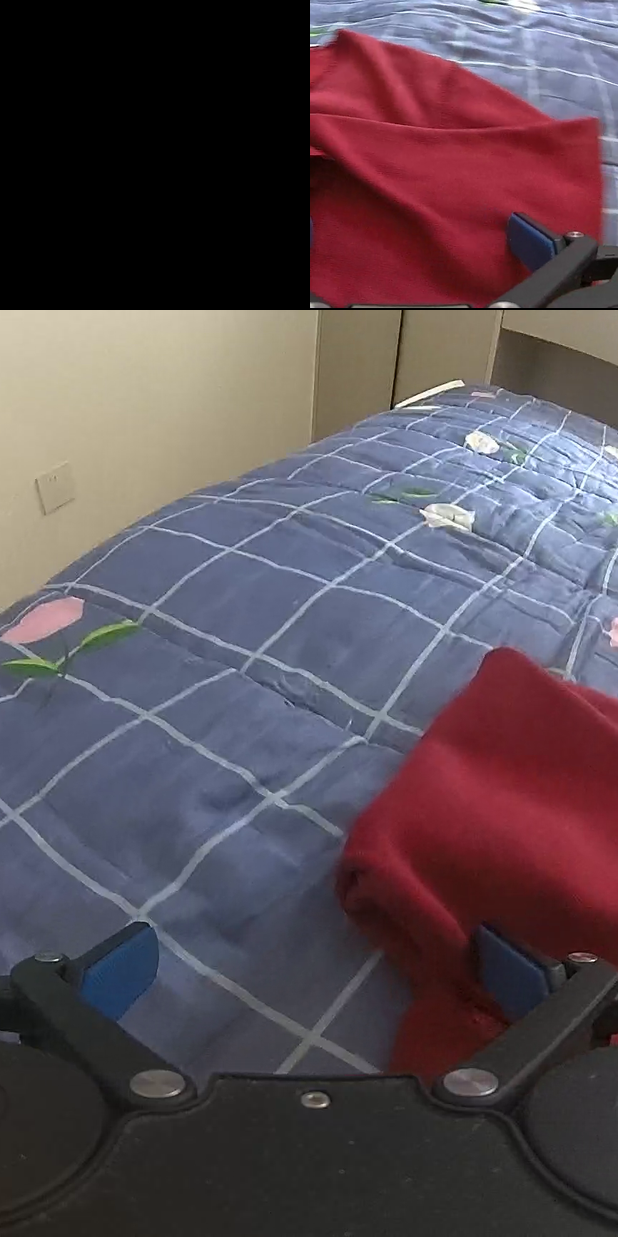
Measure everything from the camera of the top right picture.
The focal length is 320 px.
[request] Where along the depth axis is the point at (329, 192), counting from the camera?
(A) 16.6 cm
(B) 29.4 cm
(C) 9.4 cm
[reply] (A)
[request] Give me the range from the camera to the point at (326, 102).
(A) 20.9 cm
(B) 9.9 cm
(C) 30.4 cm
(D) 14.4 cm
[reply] (A)
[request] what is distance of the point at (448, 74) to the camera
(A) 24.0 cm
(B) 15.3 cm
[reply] (A)
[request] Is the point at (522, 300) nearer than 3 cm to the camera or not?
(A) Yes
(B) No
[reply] (B)
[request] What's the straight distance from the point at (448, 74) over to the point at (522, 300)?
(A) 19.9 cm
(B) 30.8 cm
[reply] (A)
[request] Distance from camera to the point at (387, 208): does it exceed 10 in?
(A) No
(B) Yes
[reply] (A)
